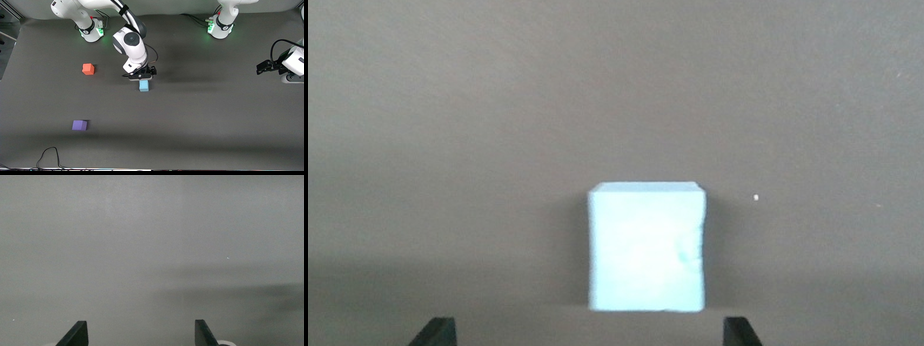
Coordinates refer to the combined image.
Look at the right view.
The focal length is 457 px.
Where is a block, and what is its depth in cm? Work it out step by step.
Position in the image: (646, 246)
Edge pixels: (589, 247), (702, 247)
Apparent size = 702 - 589 = 113 px
Physical size: about 5.8 cm
Distance = focal length * physical size / apparent size = 457 * 5.8 / 113 = 23.5 cm
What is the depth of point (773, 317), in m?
0.288
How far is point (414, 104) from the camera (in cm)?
29.7
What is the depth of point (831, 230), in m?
0.283
